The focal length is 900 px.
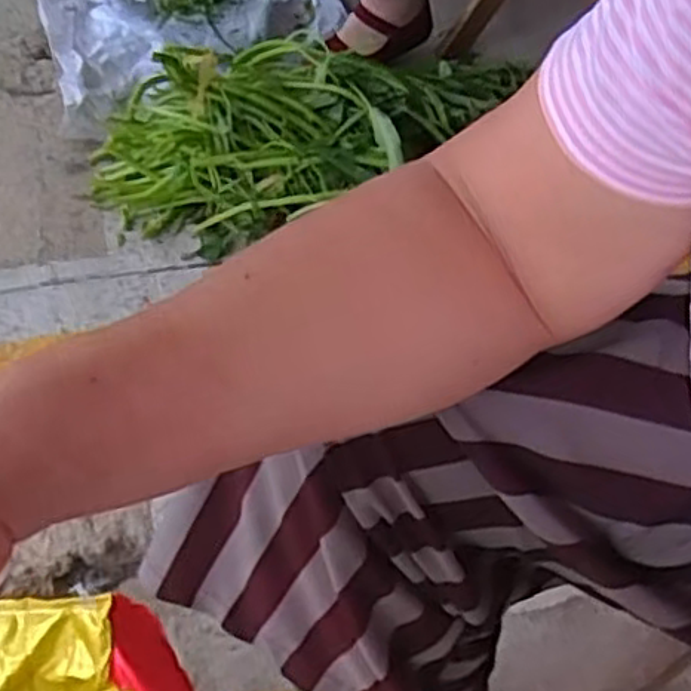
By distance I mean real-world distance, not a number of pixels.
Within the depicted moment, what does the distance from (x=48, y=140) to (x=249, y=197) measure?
0.337m

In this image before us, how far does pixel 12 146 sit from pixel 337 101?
0.458 metres

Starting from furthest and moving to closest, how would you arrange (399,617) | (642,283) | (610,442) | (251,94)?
(251,94) > (399,617) > (610,442) > (642,283)

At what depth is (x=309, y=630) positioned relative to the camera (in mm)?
546

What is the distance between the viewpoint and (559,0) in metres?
1.630

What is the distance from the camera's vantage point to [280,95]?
1.065 meters

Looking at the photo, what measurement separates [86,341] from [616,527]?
0.852 feet

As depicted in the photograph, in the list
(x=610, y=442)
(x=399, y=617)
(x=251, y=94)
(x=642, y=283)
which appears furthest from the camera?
(x=251, y=94)

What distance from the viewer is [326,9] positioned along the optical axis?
1499 mm

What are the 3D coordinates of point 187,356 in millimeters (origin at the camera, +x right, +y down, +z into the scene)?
(-52, 3, 296)

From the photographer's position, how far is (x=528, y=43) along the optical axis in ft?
5.289

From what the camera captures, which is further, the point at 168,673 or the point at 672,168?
the point at 168,673

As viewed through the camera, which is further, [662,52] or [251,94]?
[251,94]

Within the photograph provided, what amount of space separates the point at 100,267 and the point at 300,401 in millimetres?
784

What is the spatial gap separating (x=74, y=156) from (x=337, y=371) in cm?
97.2

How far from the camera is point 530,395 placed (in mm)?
388

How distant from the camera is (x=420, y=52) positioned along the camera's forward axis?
1.438m

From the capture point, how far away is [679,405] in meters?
0.404

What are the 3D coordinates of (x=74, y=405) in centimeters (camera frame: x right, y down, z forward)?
(-8.4, 1.8, 27.8)

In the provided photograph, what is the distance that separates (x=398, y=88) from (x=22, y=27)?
69.2cm

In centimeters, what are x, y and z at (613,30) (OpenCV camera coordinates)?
(8.3, -9.9, 27.4)

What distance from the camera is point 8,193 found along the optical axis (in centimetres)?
112.3

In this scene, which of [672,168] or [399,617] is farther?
[399,617]
